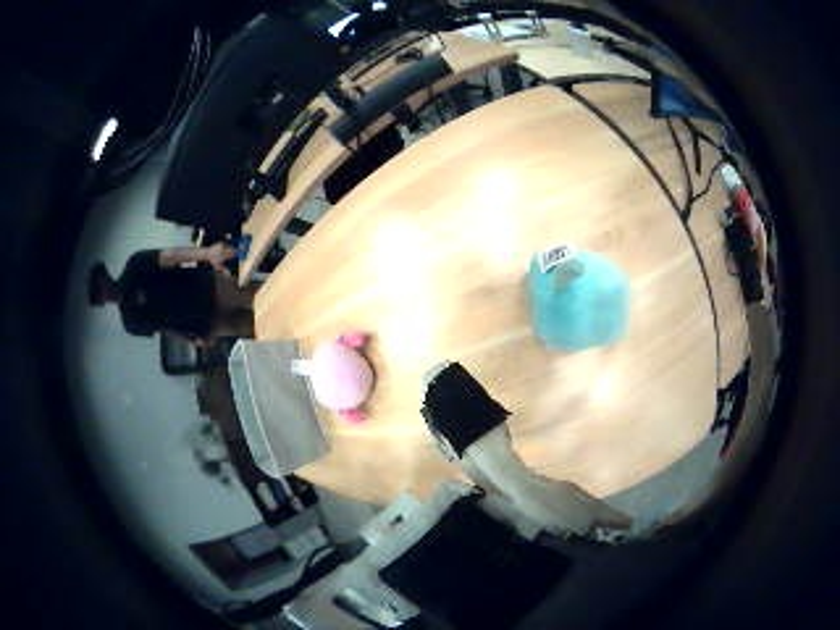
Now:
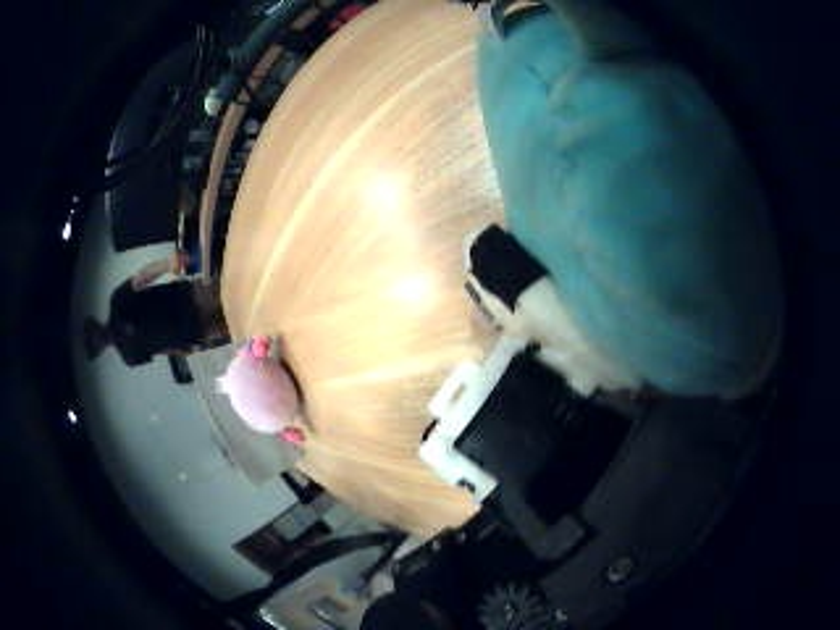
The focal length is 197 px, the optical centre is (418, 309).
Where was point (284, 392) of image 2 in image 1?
[363, 378]
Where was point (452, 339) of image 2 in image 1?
[506, 329]
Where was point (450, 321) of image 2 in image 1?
[506, 321]
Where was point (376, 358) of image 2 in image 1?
[464, 341]
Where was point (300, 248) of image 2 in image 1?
[417, 280]
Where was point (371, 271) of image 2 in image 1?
[470, 299]
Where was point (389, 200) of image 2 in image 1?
[485, 271]
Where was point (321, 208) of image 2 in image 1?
[441, 263]
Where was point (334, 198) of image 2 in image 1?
[452, 261]
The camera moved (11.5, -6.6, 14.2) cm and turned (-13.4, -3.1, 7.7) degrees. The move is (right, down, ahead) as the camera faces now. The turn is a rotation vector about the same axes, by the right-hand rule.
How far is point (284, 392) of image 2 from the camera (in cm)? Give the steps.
Match in image 1: (363, 378)
Lens distortion: too large to triangulate
Estimated depth ~ 21.4 cm
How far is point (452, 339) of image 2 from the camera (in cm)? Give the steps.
Match in image 1: (506, 329)
Lens distortion: small
Corrected for the turn = (506, 329) rotated by (13.4, 3.1, -7.7) degrees = (519, 270)
Shift in y = 270 - 339 = -69 px
Pixels from centre = 270 - 309 = -39 px
Depth = (focal length * move down - pixels from centre * move ahead) / shift = (197 * (-6.6) - (-39) * 14.2) / (-69) = (-1300.2 - (-553.8)) / (-69) = -746.4 / (-69) = 10.8 cm
